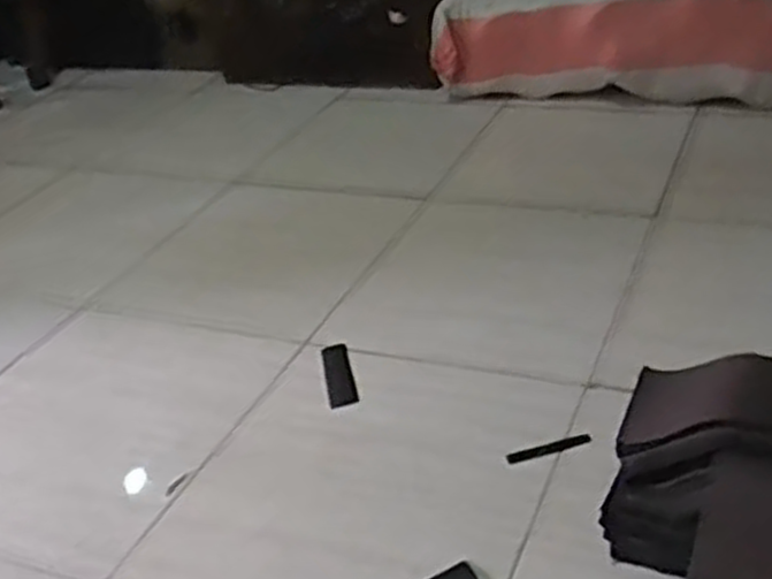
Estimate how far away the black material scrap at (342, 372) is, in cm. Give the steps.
Edge pixels: (331, 344), (345, 408)
Physical size ≈ 8.4 cm
Size in pixels = √((345 - 331)² + (408 - 344)²) = 66 px
Focal length ≈ 890 px
Distance = focal length · physical size / size in pixels = 890 · 8.4 / 66 = 113.3 cm
